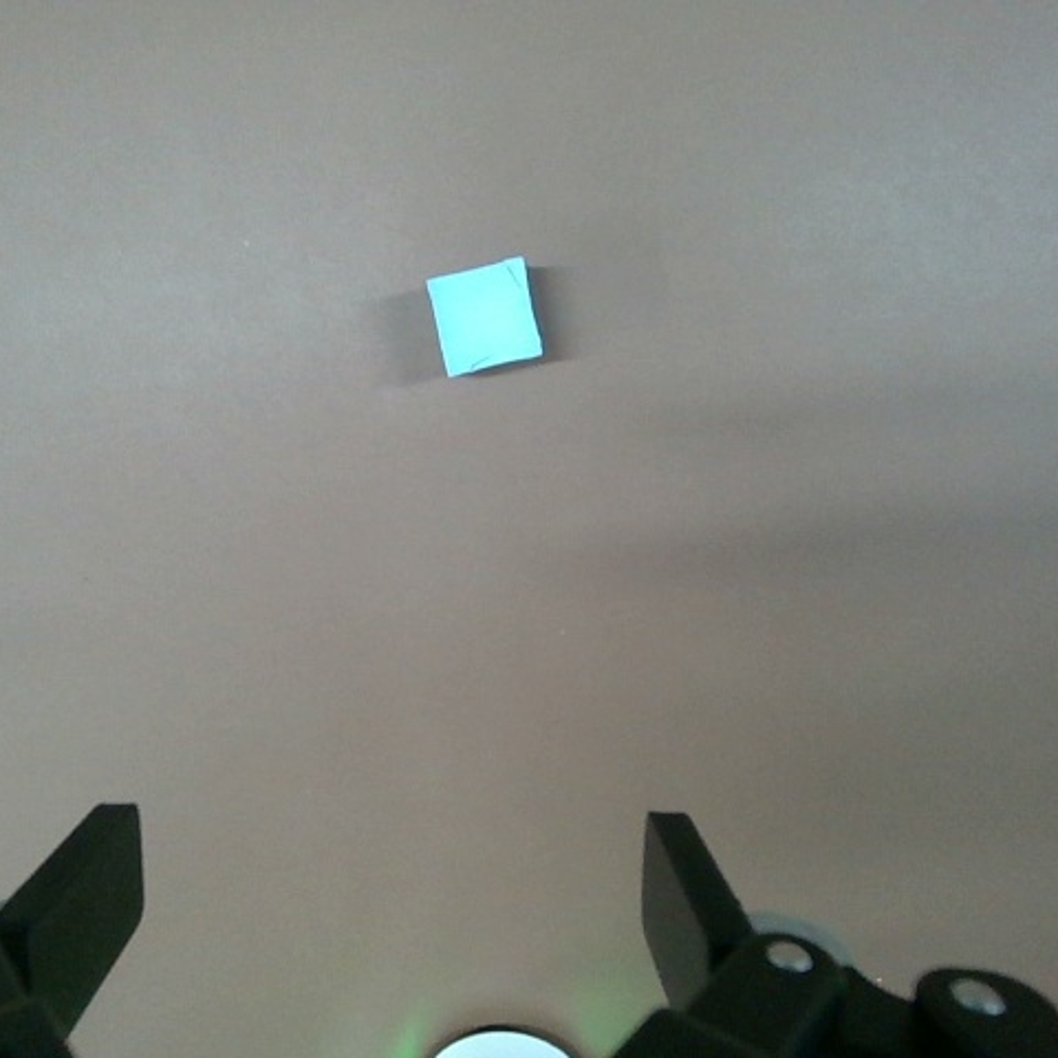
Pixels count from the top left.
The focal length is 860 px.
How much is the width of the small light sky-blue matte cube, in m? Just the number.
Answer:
0.059
